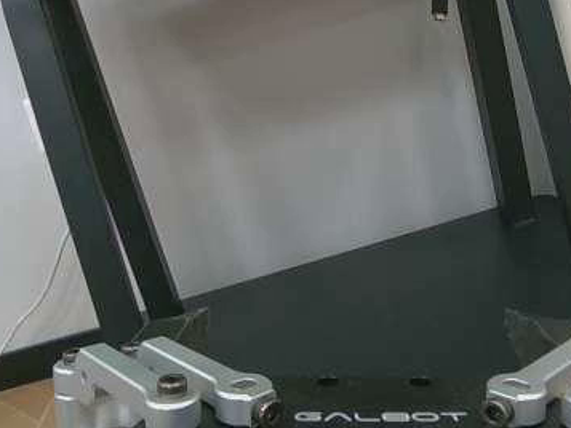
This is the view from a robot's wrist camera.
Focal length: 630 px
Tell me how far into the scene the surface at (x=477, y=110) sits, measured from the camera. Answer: roughly 86.8 cm
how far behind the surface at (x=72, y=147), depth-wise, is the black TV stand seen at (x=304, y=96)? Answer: roughly 27.7 cm
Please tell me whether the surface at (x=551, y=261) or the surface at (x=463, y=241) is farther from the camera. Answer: the surface at (x=463, y=241)
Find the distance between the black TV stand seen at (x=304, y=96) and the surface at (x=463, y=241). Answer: roughly 31.6 cm
